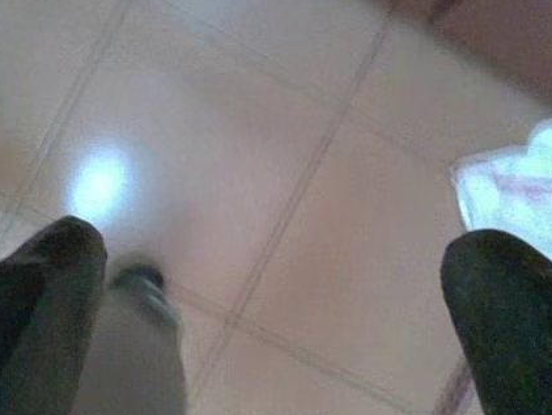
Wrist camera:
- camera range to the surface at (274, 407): 63.7 cm.
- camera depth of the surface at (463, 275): 9.5 cm.
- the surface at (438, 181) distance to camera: 65.5 cm.
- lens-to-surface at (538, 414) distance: 7.3 cm.
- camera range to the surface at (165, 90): 60.9 cm.
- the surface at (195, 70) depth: 61.4 cm.
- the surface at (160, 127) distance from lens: 61.0 cm.
